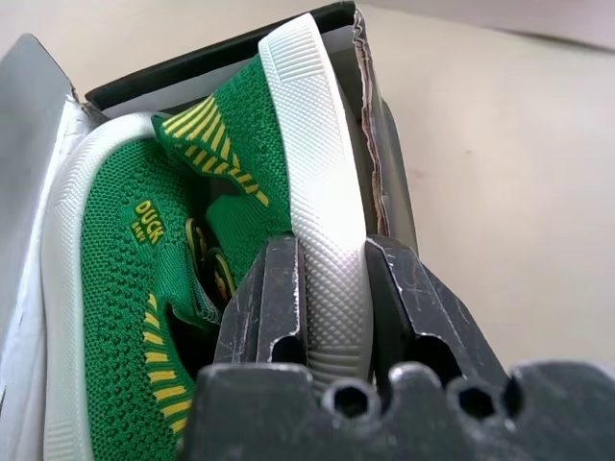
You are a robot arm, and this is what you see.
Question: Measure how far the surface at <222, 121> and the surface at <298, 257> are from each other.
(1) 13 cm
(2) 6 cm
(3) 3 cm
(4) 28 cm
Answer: 2

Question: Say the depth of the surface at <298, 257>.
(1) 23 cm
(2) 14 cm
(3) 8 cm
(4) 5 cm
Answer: 3

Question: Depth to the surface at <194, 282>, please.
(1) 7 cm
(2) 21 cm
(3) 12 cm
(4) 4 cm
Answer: 3

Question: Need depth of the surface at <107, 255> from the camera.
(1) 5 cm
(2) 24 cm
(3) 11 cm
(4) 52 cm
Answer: 3

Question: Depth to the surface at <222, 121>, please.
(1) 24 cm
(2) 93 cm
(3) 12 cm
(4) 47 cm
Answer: 3

